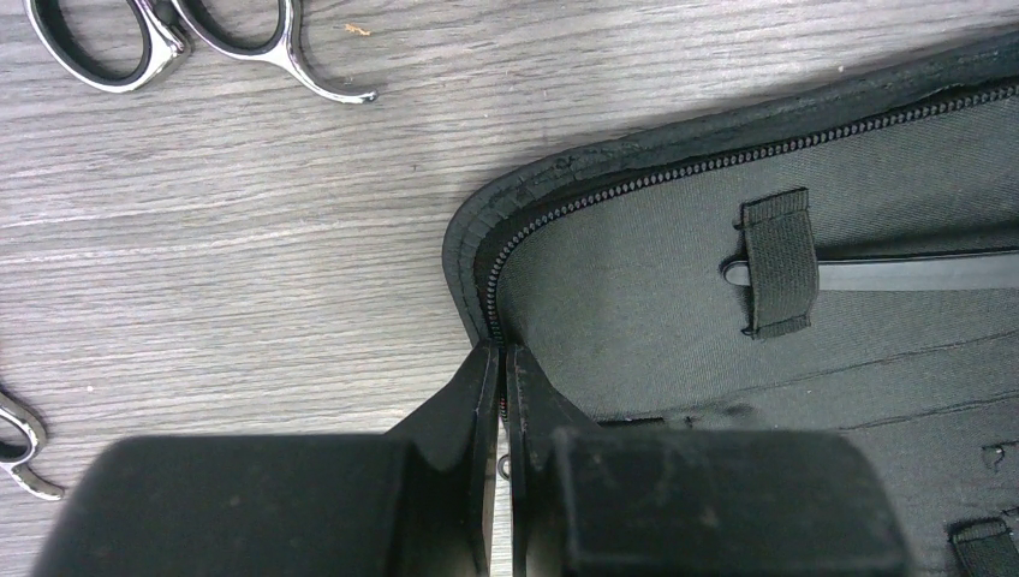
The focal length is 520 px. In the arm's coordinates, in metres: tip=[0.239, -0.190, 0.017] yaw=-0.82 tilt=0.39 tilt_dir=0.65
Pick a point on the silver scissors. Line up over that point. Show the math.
Silver scissors: at (90, 69)
Where the gripper would land: (498, 346)
Gap right in the image ≈ -0.090 m
Gap up in the image ≈ 0.075 m
Image right, in the arm's axes = (cos(yaw), sin(yaw)) = (cos(-0.82), sin(-0.82)) = (0.682, -0.731)
Image up, in the arm's axes = (-sin(yaw), cos(yaw)) = (0.731, 0.682)
Move = gap right × image right + gap up × image up = -0.090 × (0.682, -0.731) + 0.075 × (0.731, 0.682) = (-0.007, 0.117) m
Target = tip + move = (0.239, -0.190) + (-0.007, 0.117) = (0.232, -0.073) m
Distance to move = √((-0.007)² + 0.117²) = 0.117 m
Lined up to begin with (within 0.02 m)? 0.117 ≥ 0.02, so no
